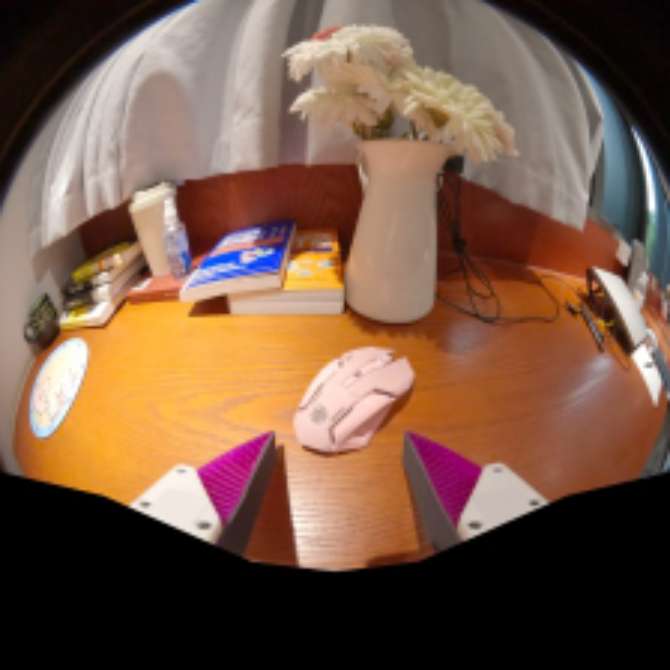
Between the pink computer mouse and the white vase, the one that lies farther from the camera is the white vase.
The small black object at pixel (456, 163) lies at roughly 26.8 cm from the camera.
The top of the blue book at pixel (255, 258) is 6.3 cm above the table.
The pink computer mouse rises 3.8 cm from the table.
